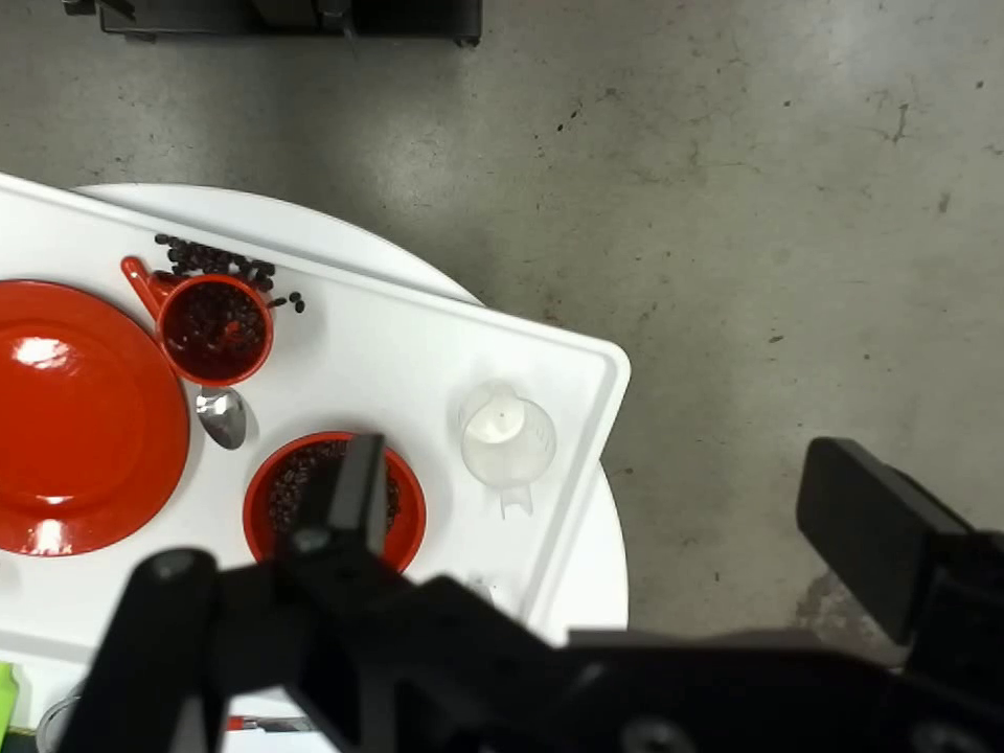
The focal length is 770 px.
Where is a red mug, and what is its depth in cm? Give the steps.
Location: (214, 364)
Edge pixels: (156, 333), (249, 286)
Size in the image = sqrt((249 - 156)^2 + (333 - 286)^2) = 104 px
Physical size ≈ 8.2 cm
Depth = focal length * physical size / size in the image = 770 * 8.2 / 104 = 60.7 cm
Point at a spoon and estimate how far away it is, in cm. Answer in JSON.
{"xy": [219, 406], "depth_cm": 68.8}
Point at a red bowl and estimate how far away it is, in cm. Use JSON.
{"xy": [409, 521], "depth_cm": 70.5}
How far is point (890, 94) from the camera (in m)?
1.44
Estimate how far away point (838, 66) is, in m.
1.43
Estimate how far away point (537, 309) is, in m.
1.50
